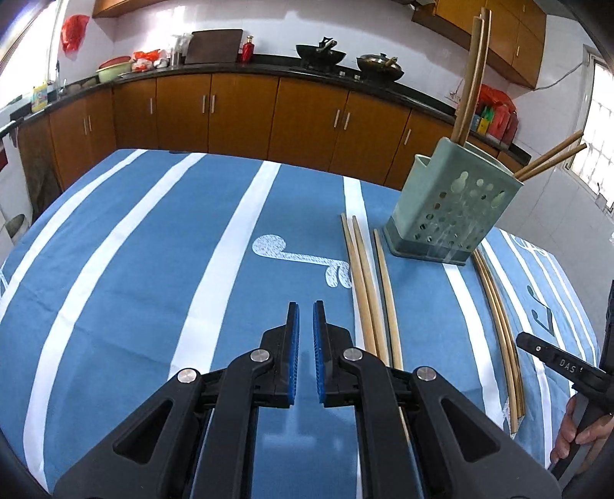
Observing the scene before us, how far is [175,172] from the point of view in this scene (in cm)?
30.1

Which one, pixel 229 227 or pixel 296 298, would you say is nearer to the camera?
pixel 296 298

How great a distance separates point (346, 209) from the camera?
309 millimetres

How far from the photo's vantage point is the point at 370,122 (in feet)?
3.861

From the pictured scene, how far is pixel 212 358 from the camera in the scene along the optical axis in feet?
0.466

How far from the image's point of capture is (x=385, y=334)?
0.603 feet

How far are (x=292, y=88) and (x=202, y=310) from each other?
126.0 cm

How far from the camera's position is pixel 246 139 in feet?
4.103

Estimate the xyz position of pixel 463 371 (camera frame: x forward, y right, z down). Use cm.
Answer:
(16.2, 14.5, 11.3)

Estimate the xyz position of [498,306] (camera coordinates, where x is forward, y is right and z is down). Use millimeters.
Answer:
(224, 249, 74)

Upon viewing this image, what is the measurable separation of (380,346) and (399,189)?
1504mm

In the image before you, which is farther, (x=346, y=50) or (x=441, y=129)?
(x=346, y=50)

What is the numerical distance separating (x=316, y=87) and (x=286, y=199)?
43.05 inches

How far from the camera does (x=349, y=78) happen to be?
1111 millimetres

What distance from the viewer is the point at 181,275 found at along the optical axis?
7.28 inches

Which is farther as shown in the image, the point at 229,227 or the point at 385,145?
the point at 385,145

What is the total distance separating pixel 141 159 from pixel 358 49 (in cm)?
174.2

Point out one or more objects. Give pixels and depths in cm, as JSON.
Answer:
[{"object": "holder run brown kitchen cabinets", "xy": [230, 111], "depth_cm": 112.3}]
